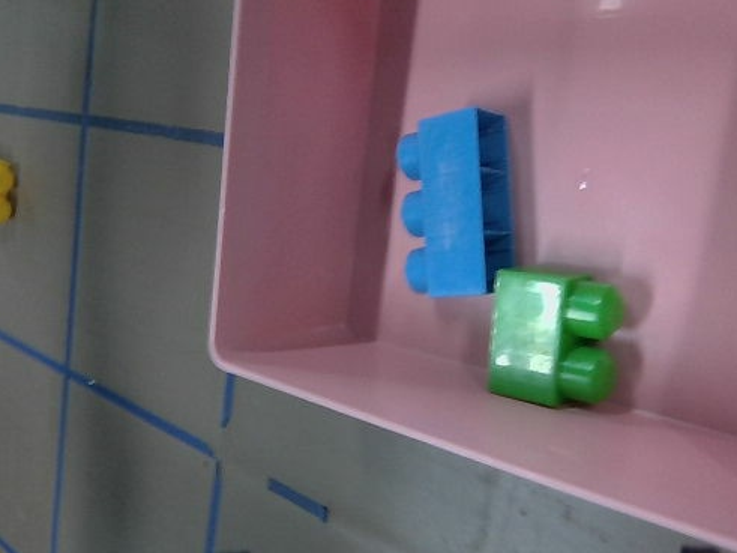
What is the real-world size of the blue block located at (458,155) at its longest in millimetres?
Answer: My estimate is 93 mm.
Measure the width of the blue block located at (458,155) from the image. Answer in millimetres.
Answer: It's about 59 mm across.
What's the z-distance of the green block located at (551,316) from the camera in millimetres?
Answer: Around 331 mm.
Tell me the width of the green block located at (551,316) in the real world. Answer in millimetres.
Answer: Around 51 mm, I'd say.
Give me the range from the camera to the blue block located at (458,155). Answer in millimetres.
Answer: Close to 353 mm.
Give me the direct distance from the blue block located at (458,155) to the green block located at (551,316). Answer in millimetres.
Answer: Close to 94 mm.
